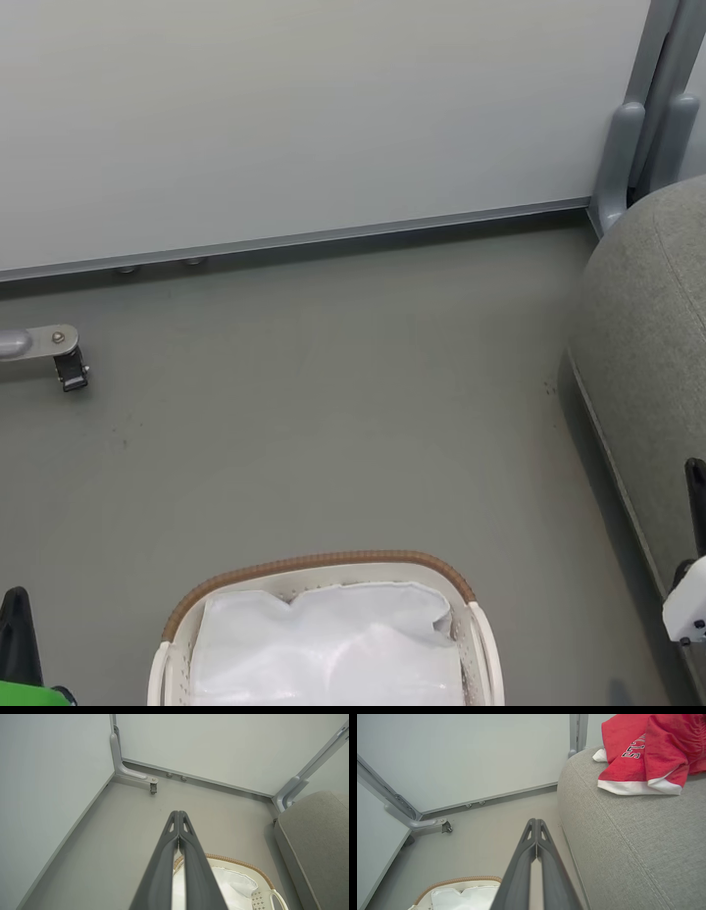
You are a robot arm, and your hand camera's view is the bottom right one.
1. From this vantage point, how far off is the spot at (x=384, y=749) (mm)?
572mm
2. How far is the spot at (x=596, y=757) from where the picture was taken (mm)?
305mm
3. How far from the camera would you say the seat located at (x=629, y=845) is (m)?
0.187m
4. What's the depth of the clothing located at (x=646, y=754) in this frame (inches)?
7.3in
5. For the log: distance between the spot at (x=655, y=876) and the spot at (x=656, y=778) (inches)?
5.0in
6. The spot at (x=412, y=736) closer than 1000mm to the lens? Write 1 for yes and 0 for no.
1
